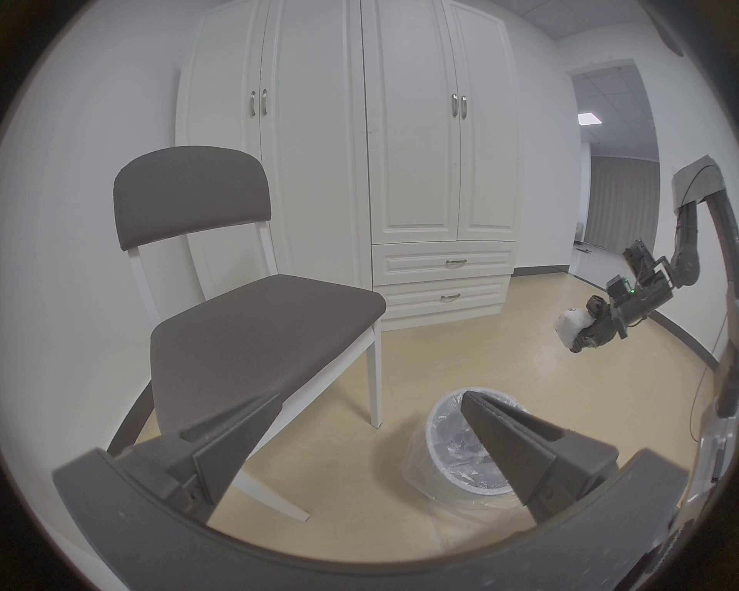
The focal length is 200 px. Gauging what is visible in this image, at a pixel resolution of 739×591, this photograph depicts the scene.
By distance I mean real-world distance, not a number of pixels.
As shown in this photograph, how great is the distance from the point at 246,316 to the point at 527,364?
1019 mm

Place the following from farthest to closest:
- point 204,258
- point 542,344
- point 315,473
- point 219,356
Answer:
point 542,344
point 204,258
point 315,473
point 219,356

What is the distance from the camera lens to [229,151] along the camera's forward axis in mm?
365

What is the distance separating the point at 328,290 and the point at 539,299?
160.5 cm

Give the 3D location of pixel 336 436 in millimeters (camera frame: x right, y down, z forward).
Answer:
(-96, 418, 518)

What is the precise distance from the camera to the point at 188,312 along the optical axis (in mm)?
336

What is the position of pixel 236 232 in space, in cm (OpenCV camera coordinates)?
(-53.3, -26.0, 69.1)

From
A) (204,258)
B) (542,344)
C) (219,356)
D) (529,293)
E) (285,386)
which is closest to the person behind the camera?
(285,386)

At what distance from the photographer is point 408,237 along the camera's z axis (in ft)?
2.654

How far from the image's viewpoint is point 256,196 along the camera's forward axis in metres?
0.452

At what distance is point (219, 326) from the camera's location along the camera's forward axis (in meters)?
0.288

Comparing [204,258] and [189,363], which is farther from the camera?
[204,258]

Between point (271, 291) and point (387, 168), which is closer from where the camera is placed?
point (271, 291)

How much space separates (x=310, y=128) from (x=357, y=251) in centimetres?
51.4

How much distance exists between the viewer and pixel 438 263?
2.870ft

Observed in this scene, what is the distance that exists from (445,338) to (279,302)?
2.671 feet

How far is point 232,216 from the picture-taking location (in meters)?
0.414

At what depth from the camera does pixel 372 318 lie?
12.98 inches

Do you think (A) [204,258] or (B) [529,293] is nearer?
(A) [204,258]

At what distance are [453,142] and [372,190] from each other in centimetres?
41.4

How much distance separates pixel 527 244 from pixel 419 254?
4.833ft

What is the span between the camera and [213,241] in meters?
0.684

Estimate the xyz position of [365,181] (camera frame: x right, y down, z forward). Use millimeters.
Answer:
(-14, -441, 695)
